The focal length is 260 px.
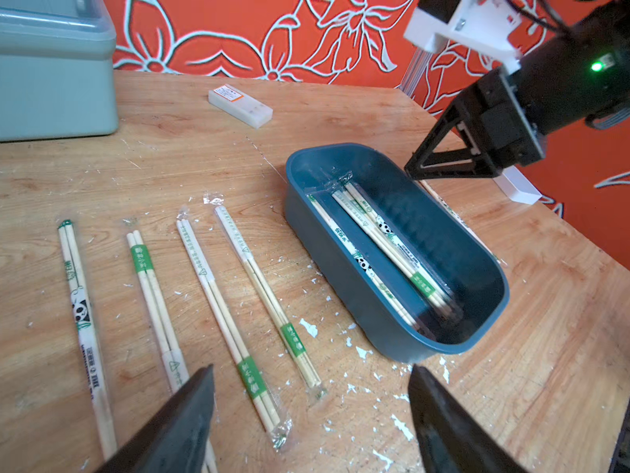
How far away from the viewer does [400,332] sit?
21.0 cm

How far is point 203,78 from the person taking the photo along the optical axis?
1.547ft

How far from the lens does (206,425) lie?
0.09 meters

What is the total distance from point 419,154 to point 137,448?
26.4 centimetres

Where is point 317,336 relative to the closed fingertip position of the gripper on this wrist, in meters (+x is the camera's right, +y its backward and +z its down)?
(0.004, -0.147, 0.037)

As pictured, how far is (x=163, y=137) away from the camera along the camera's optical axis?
341 millimetres

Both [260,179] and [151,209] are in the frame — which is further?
[260,179]

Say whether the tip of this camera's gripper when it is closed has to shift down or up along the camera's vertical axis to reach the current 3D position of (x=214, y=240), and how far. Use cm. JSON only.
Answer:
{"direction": "up", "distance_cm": 4.4}

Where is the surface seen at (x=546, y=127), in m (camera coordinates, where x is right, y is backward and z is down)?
(0.163, -0.188, -0.072)

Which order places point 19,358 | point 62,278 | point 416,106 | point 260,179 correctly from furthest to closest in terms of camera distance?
point 416,106 → point 260,179 → point 62,278 → point 19,358

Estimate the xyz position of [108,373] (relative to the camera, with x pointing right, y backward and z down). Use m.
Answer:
(-0.142, -0.181, 0.088)

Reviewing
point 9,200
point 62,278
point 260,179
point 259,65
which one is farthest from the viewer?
point 259,65

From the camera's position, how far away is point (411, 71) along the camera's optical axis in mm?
791

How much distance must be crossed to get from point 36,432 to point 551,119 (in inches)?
14.78

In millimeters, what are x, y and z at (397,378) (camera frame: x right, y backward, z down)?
(73, -243, 119)

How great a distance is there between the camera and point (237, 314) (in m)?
0.23

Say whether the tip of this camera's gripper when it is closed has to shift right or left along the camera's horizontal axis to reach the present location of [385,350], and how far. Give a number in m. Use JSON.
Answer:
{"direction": "right", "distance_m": 0.064}

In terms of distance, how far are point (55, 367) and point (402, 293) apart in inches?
11.85

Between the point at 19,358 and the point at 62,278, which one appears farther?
the point at 62,278

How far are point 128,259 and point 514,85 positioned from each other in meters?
0.33

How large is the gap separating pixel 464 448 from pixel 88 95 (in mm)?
385

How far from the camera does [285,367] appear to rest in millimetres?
219

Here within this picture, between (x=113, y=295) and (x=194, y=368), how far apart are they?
3.46 inches

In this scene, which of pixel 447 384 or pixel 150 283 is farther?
pixel 447 384

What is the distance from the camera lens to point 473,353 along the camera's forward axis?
0.29m

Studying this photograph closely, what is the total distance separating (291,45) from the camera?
0.55 m

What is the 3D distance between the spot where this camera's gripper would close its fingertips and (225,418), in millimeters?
130
